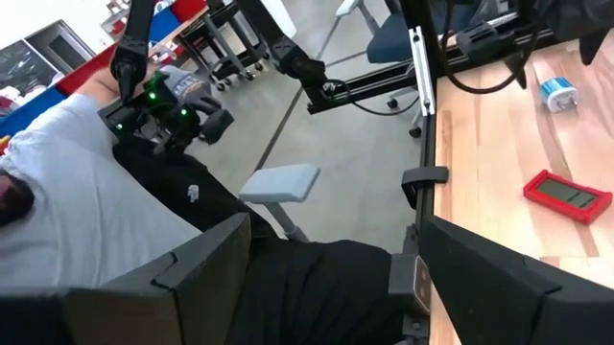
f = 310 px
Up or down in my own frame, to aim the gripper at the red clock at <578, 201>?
down
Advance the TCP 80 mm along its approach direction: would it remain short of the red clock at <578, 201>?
Yes
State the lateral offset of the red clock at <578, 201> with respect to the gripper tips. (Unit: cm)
25.6 to the right
